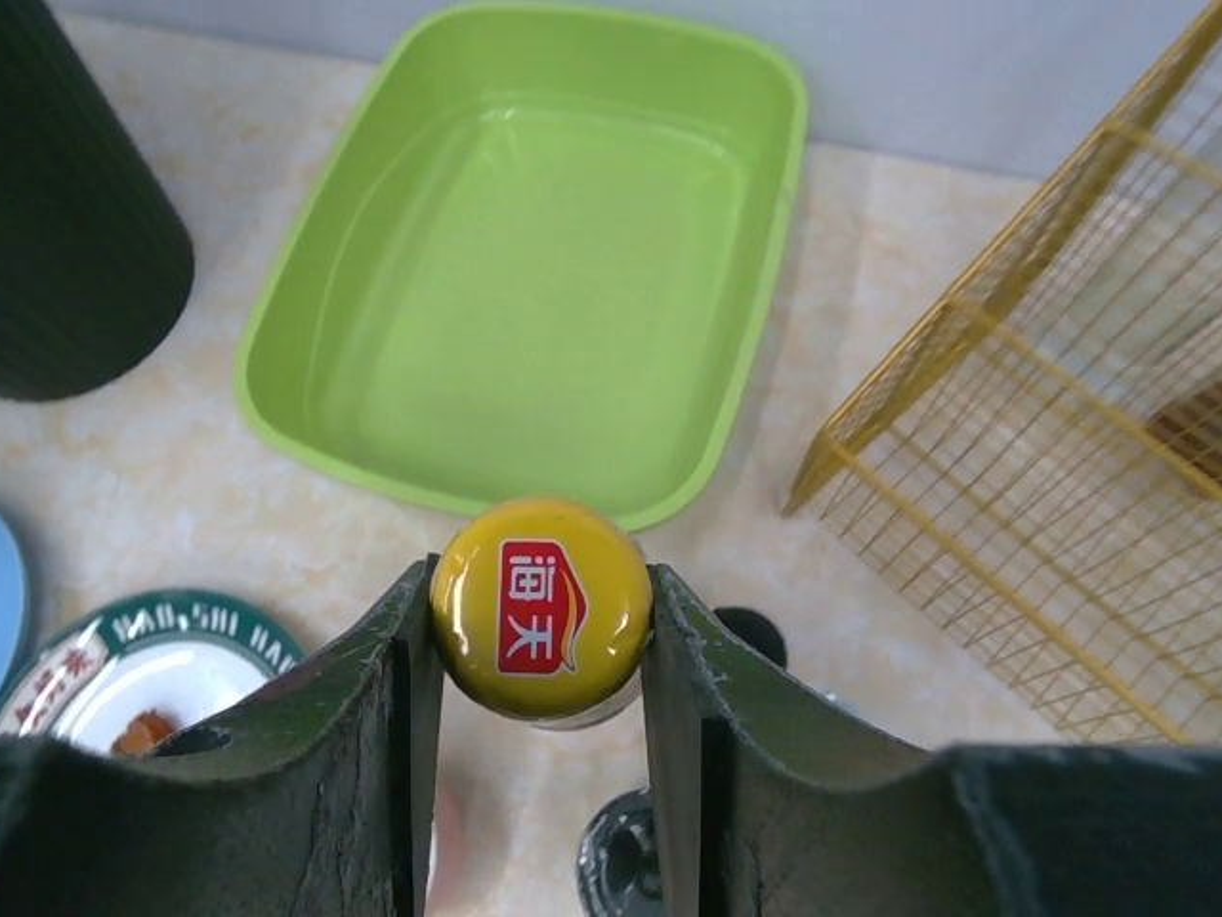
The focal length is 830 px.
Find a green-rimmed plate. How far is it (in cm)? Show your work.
Position in the image: (172, 650)
Endpoints: (116, 601), (152, 710)
Apparent span = √((152 − 116)² + (710 − 601)²) = 115 px
True span ≈ 6.5 cm
Depth = focal length × true span / apparent span = 830 × 6.5 / 115 = 46.9 cm
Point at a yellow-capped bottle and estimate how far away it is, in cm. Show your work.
Position in the image: (543, 591)
Endpoints: (515, 717), (564, 501)
Apparent span = √((564 − 515)² + (717 − 501)²) = 221 px
True span ≈ 3.2 cm
Depth = focal length × true span / apparent span = 830 × 3.2 / 221 = 12.0 cm
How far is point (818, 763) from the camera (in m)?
0.065
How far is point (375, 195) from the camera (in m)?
0.552
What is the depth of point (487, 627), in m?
0.119
